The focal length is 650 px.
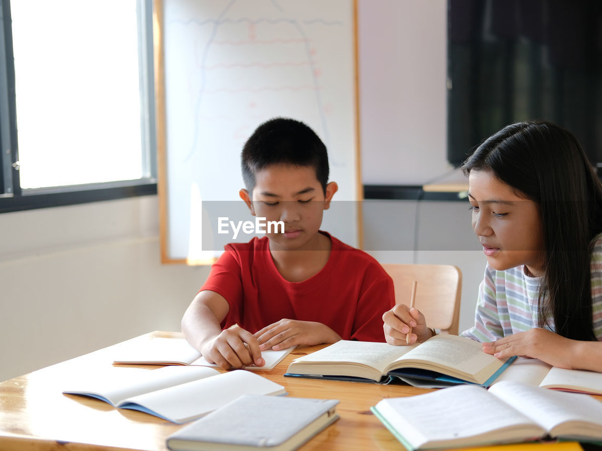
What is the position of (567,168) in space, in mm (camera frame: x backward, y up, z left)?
(-1235, 108, -508)

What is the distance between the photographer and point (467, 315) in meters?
2.72

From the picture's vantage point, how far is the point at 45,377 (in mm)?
1104

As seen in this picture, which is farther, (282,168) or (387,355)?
(282,168)

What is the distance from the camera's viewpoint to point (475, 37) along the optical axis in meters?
2.53

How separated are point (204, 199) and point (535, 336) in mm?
1777

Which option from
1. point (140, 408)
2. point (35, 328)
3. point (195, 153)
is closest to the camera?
point (140, 408)

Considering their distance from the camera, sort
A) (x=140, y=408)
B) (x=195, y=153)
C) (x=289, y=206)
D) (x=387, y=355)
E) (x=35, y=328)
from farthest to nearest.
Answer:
(x=195, y=153), (x=35, y=328), (x=289, y=206), (x=387, y=355), (x=140, y=408)

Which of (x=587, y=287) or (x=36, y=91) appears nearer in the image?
(x=587, y=287)

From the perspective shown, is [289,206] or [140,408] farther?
[289,206]

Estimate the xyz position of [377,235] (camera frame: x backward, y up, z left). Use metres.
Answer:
(-2.89, -0.04, -0.34)

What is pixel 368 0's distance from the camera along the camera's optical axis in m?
2.78

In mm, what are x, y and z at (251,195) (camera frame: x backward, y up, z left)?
(-1609, 73, 123)

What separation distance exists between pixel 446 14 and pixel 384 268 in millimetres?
1348

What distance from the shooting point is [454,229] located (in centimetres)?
275

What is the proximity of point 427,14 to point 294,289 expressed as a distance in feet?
5.39

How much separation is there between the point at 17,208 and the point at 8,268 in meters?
0.21

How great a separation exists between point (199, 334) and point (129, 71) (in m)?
1.90

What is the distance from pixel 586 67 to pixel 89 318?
2044 mm

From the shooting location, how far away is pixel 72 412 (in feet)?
3.02

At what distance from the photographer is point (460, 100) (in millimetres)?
2593

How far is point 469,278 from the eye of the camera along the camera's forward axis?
271cm

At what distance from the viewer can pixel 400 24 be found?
8.99ft
